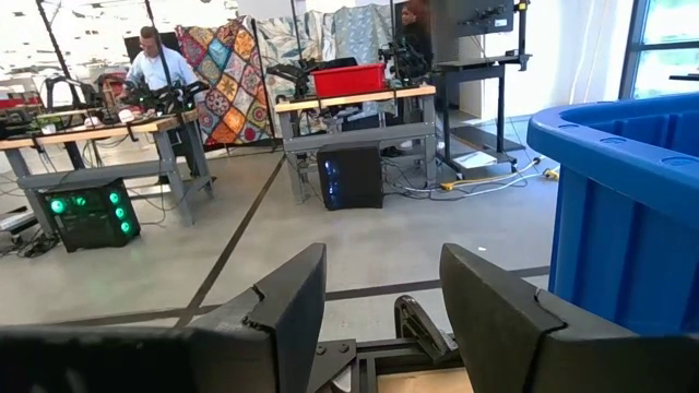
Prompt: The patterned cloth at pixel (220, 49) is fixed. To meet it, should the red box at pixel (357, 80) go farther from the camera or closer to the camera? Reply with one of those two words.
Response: Farther

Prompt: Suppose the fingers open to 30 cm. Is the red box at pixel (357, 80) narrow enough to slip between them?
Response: Yes

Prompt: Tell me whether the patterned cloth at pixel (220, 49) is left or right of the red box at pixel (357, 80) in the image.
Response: Left

